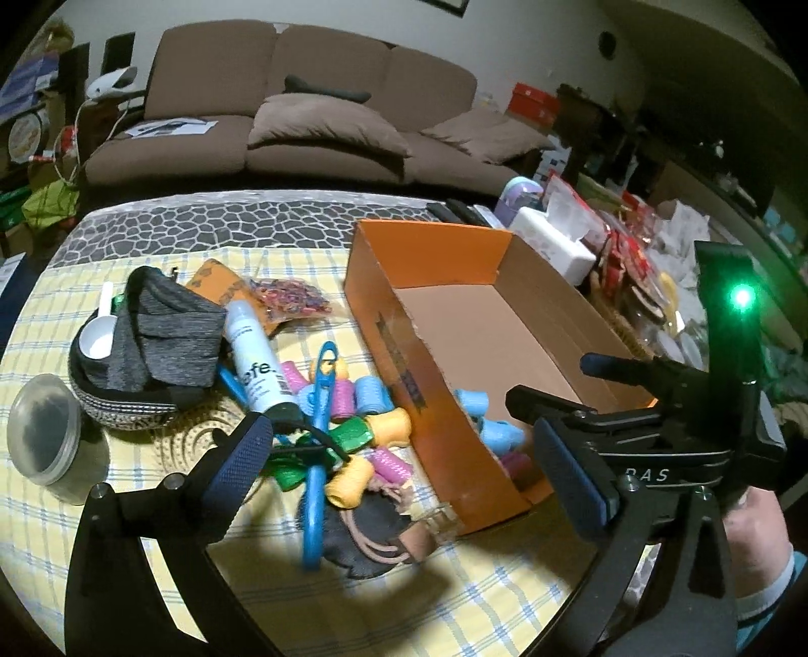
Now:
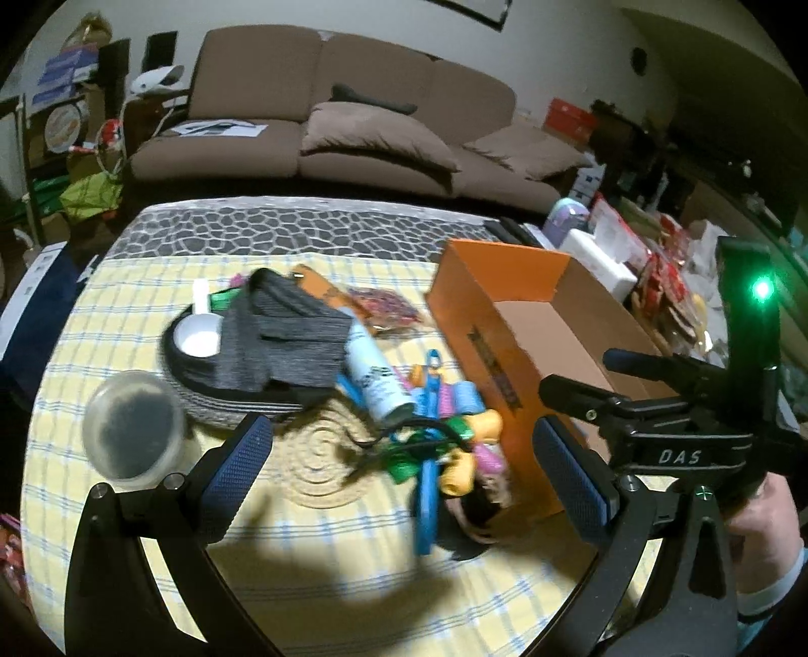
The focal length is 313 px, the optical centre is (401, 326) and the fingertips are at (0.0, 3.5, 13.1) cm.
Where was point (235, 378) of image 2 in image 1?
[121, 379]
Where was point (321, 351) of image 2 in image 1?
[191, 348]
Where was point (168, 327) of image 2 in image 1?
[78, 331]
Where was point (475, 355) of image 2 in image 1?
[383, 346]
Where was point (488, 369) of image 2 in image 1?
[394, 361]
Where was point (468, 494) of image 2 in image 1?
[358, 507]
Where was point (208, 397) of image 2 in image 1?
[96, 398]
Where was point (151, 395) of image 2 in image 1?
[57, 398]
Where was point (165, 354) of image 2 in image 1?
[71, 357]
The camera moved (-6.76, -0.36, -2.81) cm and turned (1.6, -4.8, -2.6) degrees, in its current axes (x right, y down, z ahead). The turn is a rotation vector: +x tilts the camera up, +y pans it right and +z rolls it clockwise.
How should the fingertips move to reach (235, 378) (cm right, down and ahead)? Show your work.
Match in image 1: (121, 379)
Lens distortion: too large to triangulate
Depth ~ 19.3 cm
Right of the camera ~ -11.5 cm
Down from the camera ~ 3.6 cm
From the fingertips = (right, down, depth) - fingertips = (-11.5, 3.6, 19.3) - (0.0, 3.5, 13.1) = (-11.5, 0.1, 6.2) cm
Between the fingers? no
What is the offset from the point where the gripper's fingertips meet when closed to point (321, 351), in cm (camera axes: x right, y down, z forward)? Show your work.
Match in image 1: (191, 348)
Lens distortion: too large to triangulate
Depth ~ 20.7 cm
Right of the camera = (x - centre x) * depth / focal length = (321 - 401) * 20.7 / 313 = -5.3 cm
Down from the camera = (y - centre y) * depth / focal length = (351 - 326) * 20.7 / 313 = 1.7 cm
From the fingertips = (right, down, depth) - fingertips = (-5.3, 1.7, 20.7) - (0.0, 3.5, 13.1) = (-5.3, -1.8, 7.6) cm
Between the fingers? no
